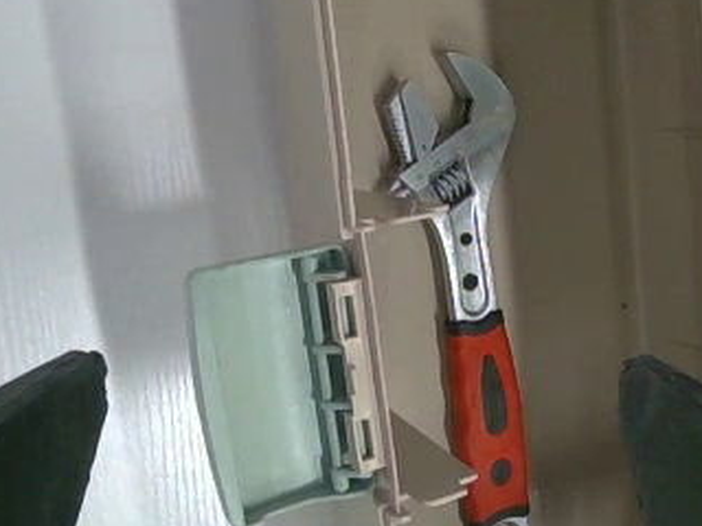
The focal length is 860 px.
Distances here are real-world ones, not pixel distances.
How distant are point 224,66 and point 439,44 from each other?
0.101 metres

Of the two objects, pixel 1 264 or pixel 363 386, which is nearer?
pixel 363 386

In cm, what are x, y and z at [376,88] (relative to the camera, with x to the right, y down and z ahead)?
(1.2, -7.9, 38.6)

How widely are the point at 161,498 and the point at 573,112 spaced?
10.61 inches

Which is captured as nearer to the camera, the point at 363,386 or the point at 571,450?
the point at 363,386

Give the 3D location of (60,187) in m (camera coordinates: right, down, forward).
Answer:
(-0.117, -0.030, 0.346)

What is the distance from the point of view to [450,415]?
1.370 feet

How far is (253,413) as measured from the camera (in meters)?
0.287

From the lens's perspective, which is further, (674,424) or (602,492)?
(602,492)

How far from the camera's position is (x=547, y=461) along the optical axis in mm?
444

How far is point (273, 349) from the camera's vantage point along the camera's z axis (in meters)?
0.288

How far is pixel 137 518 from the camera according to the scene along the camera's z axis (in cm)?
37.3

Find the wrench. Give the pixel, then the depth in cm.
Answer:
[461, 316], 40.4 cm

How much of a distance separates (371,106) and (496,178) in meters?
0.073

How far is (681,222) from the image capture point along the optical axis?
1.378ft

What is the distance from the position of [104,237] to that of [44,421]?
0.238m

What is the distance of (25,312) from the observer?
1.137 feet

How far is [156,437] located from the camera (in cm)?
37.2
